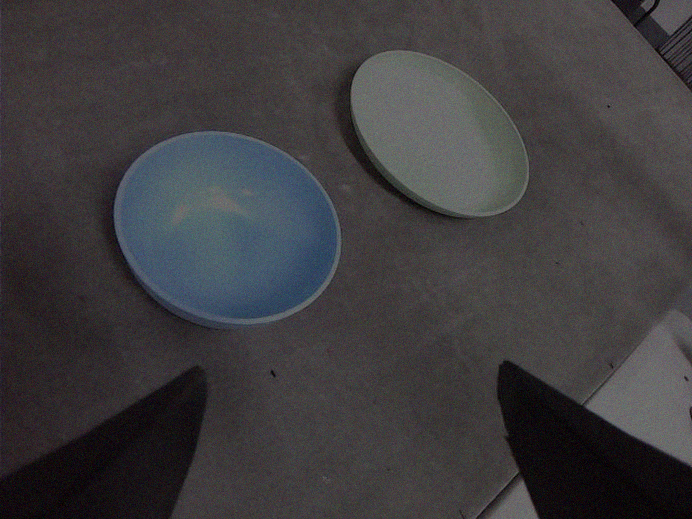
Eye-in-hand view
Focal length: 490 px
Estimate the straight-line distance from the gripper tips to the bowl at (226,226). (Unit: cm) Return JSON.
{"result_cm": 25}
